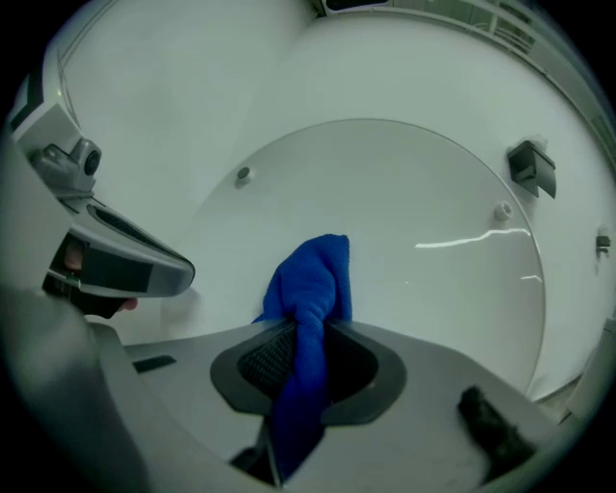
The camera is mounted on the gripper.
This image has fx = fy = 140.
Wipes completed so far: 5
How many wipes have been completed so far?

5 wipes

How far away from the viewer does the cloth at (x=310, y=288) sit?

0.11 m

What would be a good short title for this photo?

Gripper wiping a white surface

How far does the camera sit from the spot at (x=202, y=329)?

0.12 m

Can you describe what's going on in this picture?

A gripper holds a blue cloth against a glossy white rounded panel, seen through a fisheye lens, with another grey and white device at the left.

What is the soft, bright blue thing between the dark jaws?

It is a blue cloth, bunched up in the gripper.

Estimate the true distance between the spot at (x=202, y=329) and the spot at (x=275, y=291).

0.10 m

